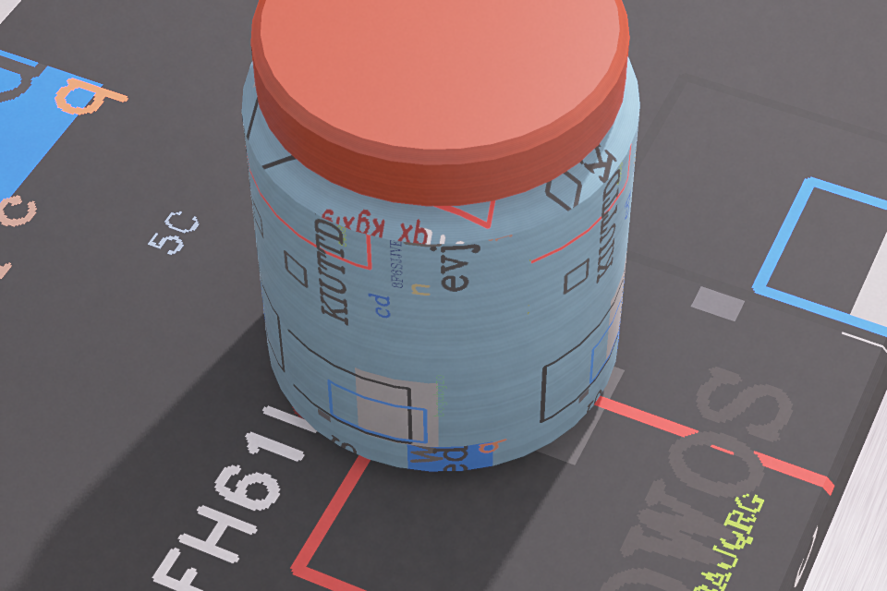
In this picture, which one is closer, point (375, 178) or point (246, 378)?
point (375, 178)

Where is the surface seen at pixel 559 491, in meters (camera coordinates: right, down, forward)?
(0.025, 0.042, 0.449)

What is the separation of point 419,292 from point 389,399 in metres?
0.04

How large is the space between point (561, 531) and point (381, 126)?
107 millimetres

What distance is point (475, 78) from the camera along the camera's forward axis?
0.39 meters

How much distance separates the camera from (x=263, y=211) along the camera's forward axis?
1.362ft

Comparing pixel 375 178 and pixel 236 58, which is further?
pixel 236 58

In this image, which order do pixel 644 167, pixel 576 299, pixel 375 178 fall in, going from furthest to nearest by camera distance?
pixel 644 167
pixel 576 299
pixel 375 178

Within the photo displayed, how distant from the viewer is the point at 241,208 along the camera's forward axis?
504mm

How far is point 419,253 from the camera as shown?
39.3 cm

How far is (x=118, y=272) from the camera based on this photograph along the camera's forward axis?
1.610ft

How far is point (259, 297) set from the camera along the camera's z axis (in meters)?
0.48

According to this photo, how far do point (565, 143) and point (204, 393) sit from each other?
121 millimetres

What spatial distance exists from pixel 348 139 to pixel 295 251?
0.04m

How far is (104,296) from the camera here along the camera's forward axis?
1.594ft

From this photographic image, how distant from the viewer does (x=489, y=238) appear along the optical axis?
391 millimetres

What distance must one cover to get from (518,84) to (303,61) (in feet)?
0.13

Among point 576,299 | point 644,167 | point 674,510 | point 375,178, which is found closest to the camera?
point 375,178

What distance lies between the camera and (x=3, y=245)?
1.629ft

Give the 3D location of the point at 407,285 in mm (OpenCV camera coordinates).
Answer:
(-7, -2, 400)

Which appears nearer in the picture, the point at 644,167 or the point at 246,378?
the point at 246,378

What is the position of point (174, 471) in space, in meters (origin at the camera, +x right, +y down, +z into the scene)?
(-0.058, 0.038, 0.453)

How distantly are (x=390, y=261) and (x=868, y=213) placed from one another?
0.507 feet
